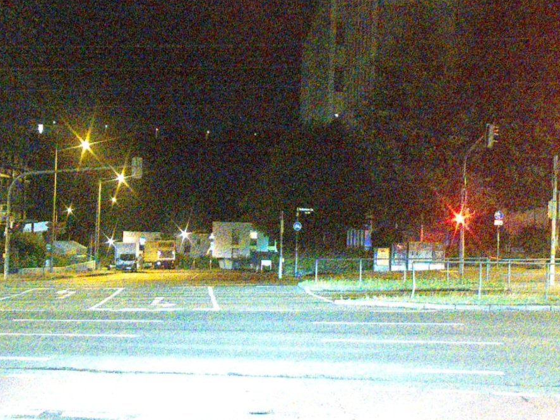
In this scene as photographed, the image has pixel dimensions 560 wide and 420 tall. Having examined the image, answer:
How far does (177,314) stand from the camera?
2227 centimetres

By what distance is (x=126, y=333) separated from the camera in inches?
696

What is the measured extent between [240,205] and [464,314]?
57720 millimetres

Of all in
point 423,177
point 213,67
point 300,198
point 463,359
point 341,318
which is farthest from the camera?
point 300,198

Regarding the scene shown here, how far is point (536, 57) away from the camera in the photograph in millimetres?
54471

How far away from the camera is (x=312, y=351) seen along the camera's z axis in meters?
15.2

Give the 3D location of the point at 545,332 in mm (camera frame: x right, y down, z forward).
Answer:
(4882, 2140, 18701)

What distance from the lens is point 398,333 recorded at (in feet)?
60.0

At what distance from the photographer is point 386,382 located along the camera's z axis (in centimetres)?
1201

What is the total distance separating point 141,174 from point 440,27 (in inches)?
888

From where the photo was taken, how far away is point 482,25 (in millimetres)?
57546

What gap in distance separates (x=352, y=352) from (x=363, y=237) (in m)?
50.0

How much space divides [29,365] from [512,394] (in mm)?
5983

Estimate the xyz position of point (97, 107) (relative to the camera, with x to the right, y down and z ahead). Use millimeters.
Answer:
(-5586, -2970, 31245)

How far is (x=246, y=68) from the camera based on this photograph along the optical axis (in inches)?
1228

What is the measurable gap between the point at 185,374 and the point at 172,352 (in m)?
2.48

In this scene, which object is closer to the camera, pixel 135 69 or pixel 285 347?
pixel 285 347

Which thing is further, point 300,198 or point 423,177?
point 300,198

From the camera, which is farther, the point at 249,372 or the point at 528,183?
the point at 528,183

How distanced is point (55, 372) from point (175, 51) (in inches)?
659

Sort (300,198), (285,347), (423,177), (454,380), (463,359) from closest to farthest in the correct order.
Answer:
(454,380), (463,359), (285,347), (423,177), (300,198)

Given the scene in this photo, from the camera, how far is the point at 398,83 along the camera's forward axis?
53.4m

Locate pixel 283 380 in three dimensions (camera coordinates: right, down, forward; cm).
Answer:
(4, 192, 1199)
